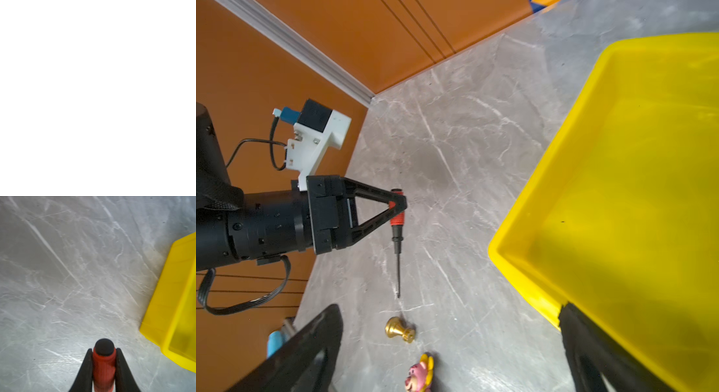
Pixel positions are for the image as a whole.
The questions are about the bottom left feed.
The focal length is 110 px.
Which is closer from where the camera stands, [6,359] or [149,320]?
[6,359]

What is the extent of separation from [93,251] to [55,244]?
6.5 cm

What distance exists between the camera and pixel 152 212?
23.8 cm

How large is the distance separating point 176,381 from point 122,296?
26.3 centimetres

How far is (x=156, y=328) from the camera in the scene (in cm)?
19.5

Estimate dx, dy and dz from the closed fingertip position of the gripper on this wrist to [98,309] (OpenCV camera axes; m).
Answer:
(-0.003, -0.022, 0.118)

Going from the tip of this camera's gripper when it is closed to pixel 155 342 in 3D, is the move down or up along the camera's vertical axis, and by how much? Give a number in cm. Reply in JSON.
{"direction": "down", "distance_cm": 3.1}

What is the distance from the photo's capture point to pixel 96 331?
0.21m

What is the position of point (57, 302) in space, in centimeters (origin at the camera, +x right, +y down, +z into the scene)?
(-6.8, 1.3, 19.4)

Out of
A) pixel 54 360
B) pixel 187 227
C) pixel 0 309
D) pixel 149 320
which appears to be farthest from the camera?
pixel 187 227

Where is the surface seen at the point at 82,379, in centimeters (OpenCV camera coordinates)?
(-0.8, 4.2, 6.0)

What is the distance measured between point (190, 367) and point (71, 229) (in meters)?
0.31

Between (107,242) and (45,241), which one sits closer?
(45,241)

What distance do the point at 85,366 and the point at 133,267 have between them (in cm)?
20.4

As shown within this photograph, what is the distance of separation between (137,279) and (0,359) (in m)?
0.27

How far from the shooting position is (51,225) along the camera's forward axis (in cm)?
18.7

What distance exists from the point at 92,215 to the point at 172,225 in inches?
7.80

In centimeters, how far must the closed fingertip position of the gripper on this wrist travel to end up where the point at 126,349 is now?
16.0

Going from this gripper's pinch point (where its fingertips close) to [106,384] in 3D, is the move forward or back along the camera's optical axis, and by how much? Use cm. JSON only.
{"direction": "back", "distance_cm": 2.7}

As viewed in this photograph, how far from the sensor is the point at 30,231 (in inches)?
7.07

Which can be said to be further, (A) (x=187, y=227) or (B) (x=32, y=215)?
(A) (x=187, y=227)

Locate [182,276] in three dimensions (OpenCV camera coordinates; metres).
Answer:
(0.153, -0.029, 0.188)

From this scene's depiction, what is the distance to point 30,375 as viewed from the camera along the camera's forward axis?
0.19 meters

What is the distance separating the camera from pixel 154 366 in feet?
0.83

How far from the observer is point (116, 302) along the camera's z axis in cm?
22.2

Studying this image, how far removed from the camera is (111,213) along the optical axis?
8.39 inches

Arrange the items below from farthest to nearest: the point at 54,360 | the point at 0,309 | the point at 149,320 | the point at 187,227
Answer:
the point at 187,227 → the point at 149,320 → the point at 54,360 → the point at 0,309
